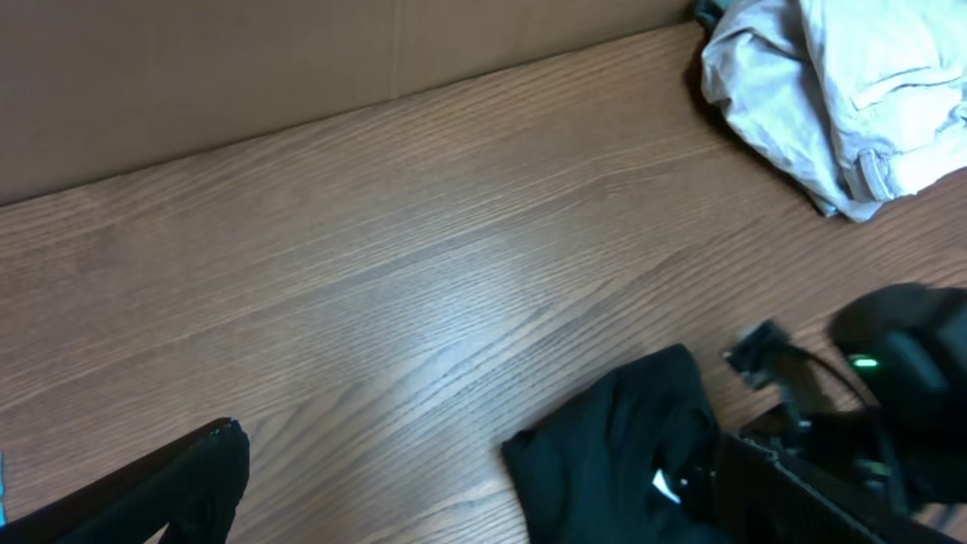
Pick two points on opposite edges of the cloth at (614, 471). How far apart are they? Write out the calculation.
Physical size ≈ 18.5 cm
Opposite edges: (520, 502), (717, 438)
Size in pixels = √((717 - 520)² + (502 - 438)²) = 207 px
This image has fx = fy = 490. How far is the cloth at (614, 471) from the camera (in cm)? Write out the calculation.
Distance from the camera = focal length · physical size / size in pixels = 490 · 18.5 / 207 = 43.8 cm
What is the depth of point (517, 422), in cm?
44.0
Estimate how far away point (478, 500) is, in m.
0.417
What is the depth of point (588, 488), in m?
0.413
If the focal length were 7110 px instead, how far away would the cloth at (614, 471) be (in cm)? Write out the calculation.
Distance from the camera = focal length · physical size / size in pixels = 7110 · 18.5 / 207 = 635.4 cm
